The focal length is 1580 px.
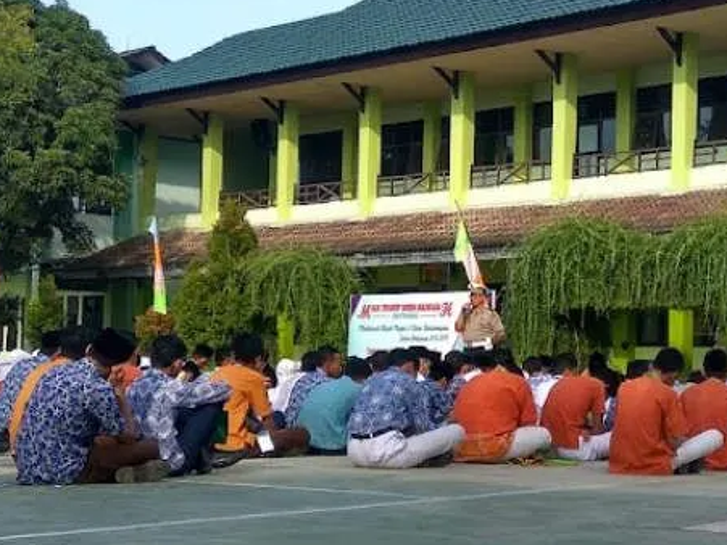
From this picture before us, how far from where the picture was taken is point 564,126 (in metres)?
28.3

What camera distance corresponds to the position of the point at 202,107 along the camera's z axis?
115 ft

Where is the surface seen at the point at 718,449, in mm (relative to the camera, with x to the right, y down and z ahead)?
(2875, 1430, 12642)

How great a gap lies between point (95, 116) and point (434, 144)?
7.13 metres

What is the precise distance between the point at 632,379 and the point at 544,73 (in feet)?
58.9

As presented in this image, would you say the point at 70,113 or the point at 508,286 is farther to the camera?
the point at 70,113

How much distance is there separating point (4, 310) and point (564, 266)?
1537 cm

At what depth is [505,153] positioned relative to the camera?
104 feet

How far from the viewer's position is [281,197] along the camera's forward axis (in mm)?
33522

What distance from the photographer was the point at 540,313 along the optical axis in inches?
982

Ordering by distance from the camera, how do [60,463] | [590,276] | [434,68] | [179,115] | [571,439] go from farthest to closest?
1. [179,115]
2. [434,68]
3. [590,276]
4. [571,439]
5. [60,463]

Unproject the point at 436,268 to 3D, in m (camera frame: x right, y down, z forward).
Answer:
(1.44, -0.08, 31.15)

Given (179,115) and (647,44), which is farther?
(179,115)

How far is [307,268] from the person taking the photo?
2845cm

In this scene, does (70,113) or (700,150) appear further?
(70,113)

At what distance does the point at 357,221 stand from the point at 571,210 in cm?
568

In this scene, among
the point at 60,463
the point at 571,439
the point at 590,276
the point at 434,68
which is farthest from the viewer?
the point at 434,68

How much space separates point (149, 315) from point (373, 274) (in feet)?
17.9

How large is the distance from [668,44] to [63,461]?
1857 centimetres

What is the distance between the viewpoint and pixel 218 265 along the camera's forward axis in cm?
2981

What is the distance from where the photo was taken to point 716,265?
22644 millimetres

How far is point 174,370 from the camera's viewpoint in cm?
1353

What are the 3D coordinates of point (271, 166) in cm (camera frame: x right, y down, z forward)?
(-212, -246, 3714)
